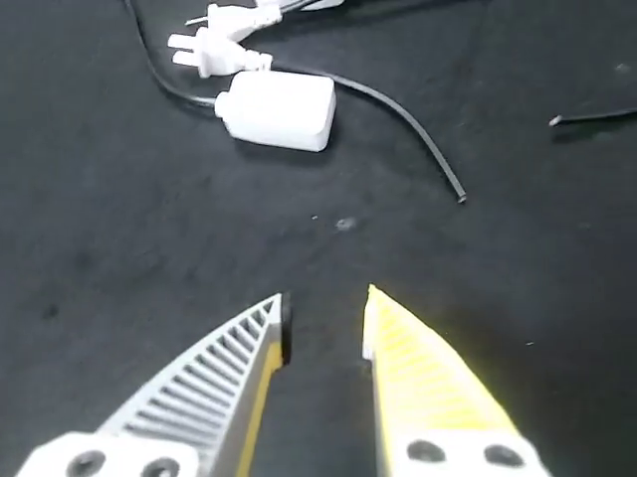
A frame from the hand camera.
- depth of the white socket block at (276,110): 8.1 inches.
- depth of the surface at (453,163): 8.2 inches.
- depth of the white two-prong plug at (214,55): 9.2 inches.
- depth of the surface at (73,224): 8.6 inches.
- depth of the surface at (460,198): 7.8 inches.
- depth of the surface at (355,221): 8.0 inches.
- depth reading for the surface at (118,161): 9.0 inches.
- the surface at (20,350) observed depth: 7.8 inches.
